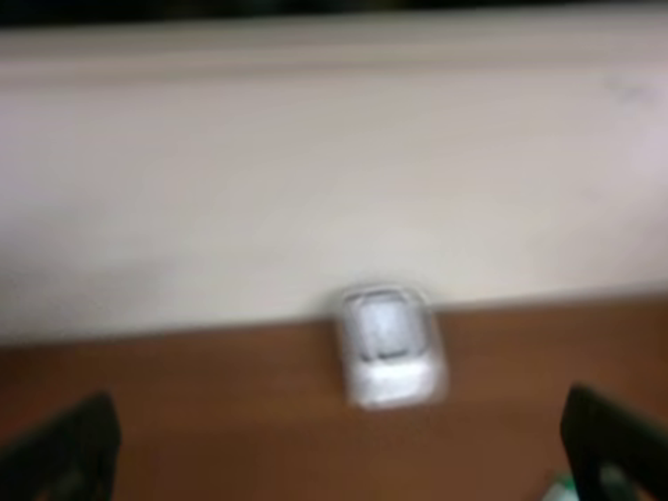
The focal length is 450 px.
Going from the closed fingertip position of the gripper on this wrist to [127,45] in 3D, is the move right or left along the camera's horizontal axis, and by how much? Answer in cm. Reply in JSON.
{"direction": "left", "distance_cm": 17.8}

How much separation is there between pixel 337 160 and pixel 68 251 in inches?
12.92

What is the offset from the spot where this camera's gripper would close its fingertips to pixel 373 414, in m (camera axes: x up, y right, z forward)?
(-0.169, 0.048, 0.462)

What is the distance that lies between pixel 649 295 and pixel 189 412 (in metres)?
0.693

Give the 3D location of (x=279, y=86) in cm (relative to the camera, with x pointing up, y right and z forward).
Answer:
(15.0, -5.0, 41.6)

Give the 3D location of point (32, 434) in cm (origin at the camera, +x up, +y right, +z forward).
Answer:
(-3.0, -4.9, 7.4)

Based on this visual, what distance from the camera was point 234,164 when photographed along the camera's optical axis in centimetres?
46.9

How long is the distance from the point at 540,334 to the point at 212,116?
523mm

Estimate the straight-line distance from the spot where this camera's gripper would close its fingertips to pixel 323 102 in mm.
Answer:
378

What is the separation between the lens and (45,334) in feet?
2.042

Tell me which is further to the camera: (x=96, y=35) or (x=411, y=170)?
(x=411, y=170)

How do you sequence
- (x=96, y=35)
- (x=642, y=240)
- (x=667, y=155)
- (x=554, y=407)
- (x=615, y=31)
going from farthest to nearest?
(x=642, y=240)
(x=554, y=407)
(x=667, y=155)
(x=615, y=31)
(x=96, y=35)

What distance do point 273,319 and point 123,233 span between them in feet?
0.768

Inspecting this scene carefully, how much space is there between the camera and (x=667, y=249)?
631 millimetres

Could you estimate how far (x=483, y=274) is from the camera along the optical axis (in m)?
0.629

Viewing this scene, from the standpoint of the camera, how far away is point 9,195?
468 mm

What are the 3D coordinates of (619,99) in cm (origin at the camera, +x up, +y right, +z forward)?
(15.6, 29.6, 45.7)

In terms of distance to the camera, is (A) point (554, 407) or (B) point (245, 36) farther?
(A) point (554, 407)

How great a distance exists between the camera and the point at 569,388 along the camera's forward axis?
0.577 m

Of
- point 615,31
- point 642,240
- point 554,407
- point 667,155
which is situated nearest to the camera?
point 615,31

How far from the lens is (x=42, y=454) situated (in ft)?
0.243

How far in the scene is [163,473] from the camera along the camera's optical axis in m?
0.510

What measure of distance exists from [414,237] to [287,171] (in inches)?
7.25

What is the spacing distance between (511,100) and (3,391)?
0.702 metres

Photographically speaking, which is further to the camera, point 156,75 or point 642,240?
point 642,240

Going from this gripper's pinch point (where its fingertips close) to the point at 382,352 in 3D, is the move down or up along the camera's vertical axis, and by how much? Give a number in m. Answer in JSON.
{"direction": "down", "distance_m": 0.088}

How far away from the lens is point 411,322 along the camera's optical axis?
22.04 inches
